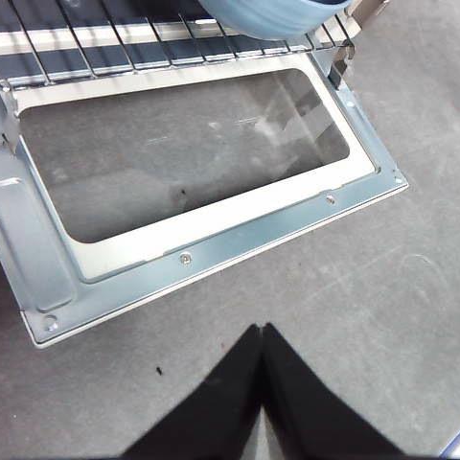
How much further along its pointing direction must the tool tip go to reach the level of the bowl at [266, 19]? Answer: 20.5 centimeters.
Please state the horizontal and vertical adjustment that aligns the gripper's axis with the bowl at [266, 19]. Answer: 0.2 centimeters right, 10.0 centimeters up.
